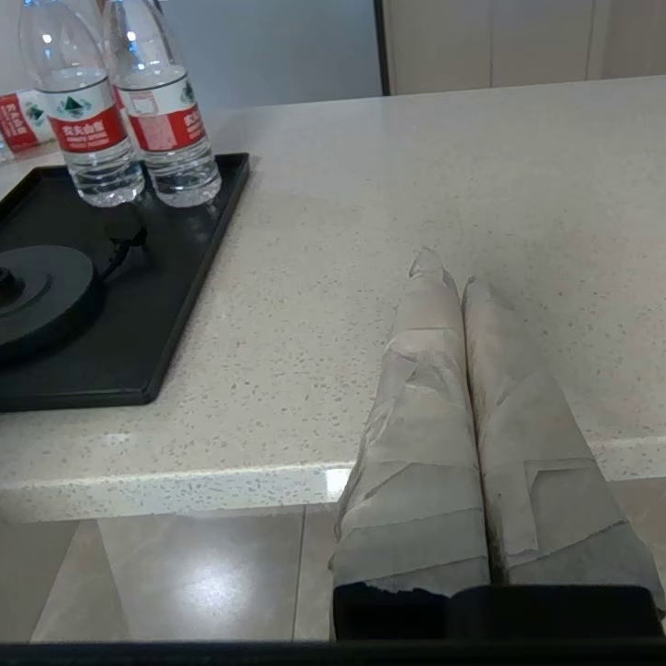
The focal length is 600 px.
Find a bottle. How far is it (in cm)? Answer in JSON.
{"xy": [57, 43], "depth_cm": 51.3}
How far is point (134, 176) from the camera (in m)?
0.602
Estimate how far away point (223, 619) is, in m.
1.175
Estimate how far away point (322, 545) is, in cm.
127.0
